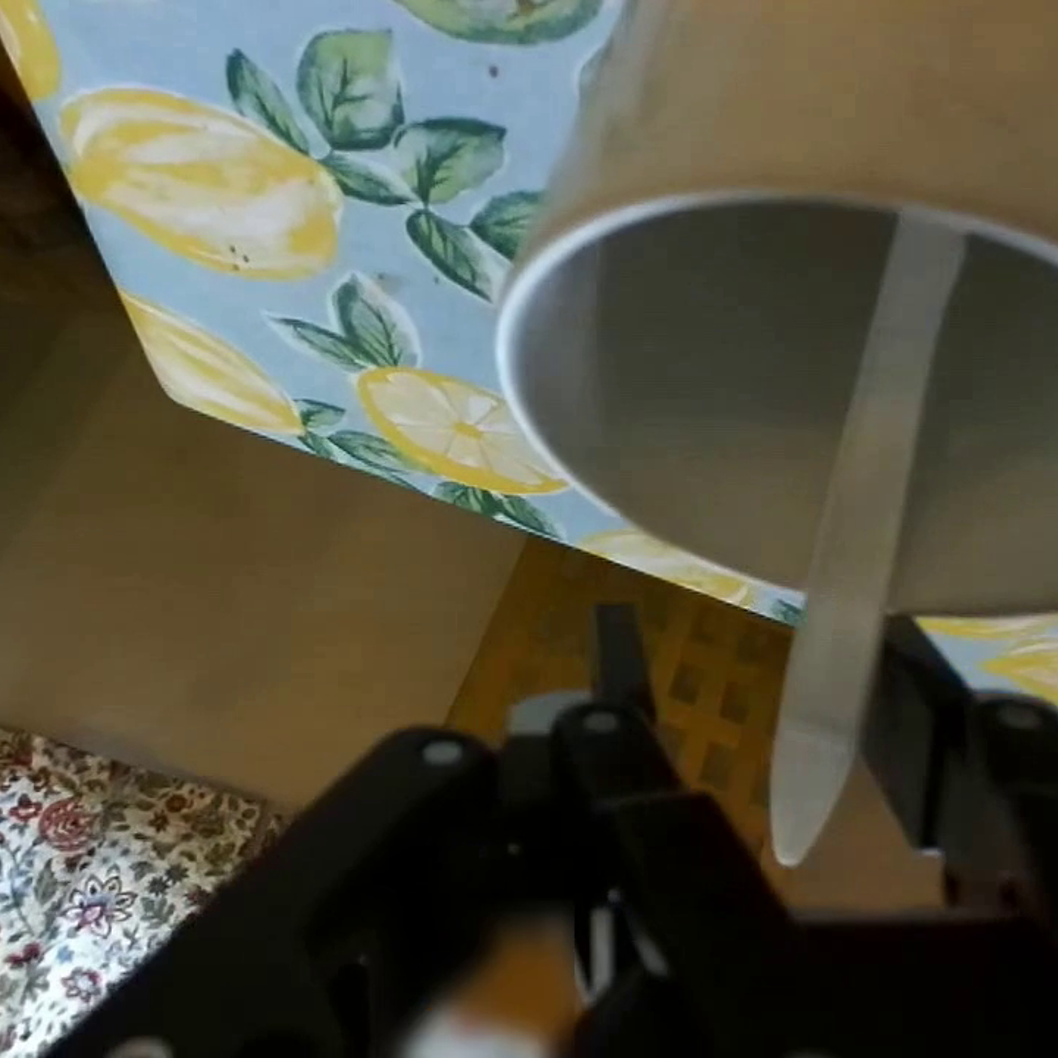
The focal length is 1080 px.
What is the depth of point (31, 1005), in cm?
104.0
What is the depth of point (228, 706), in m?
1.157
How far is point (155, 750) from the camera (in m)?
1.133
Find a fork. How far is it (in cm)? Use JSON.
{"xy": [858, 557], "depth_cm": 14.0}
